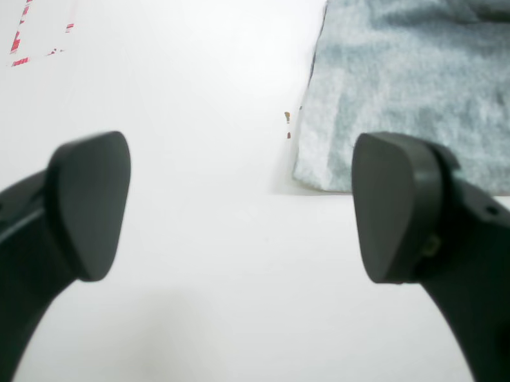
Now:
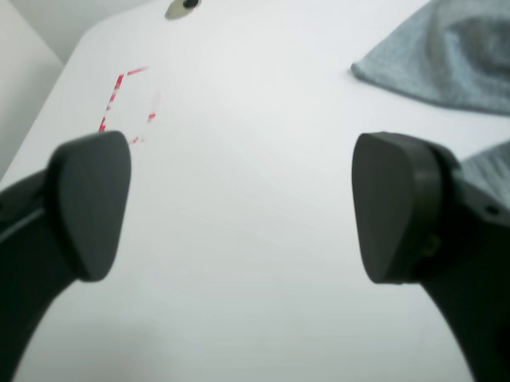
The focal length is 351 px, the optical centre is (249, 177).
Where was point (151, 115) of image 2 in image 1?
[69, 26]
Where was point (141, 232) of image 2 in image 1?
[64, 138]
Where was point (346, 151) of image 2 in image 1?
[262, 40]
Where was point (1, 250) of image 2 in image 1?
on the gripper
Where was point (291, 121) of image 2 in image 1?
[211, 17]
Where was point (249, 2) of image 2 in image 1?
out of view
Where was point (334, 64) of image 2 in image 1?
out of view
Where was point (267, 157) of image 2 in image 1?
[187, 54]
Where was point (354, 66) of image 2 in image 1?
out of view
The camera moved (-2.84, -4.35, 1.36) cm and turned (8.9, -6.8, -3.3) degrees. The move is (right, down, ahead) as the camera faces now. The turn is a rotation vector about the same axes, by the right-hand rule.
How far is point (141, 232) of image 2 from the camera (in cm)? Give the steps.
In image 1: (64, 138)
Lens distortion: small
Without the rotation = (64, 138) rotated by (-8.9, 6.8, 3.3) degrees = (116, 185)
Shift in y = 185 - 232 = -47 px
Pixels from centre = 185 - 177 = 8 px
Depth = (focal length × move down - pixels from centre × move ahead) / shift = (351 × (-4.35) - 8 × 1.36) / (-47) = (-1526.85 - 10.88) / (-47) = -1537.73 / (-47) = 32.7 cm
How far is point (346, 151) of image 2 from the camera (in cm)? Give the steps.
In image 1: (262, 40)
Lens distortion: small
Without the rotation = (262, 40) rotated by (-8.9, 6.8, 3.3) degrees = (309, 101)
Shift in y = 101 - 151 = -50 px
Pixels from centre = 101 - 177 = -76 px
Depth = (focal length × move down - pixels from centre × move ahead) / shift = (351 × (-4.35) - (-76) × 1.36) / (-50) = (-1526.85 - (-103.36)) / (-50) = -1423.49 / (-50) = 28.5 cm
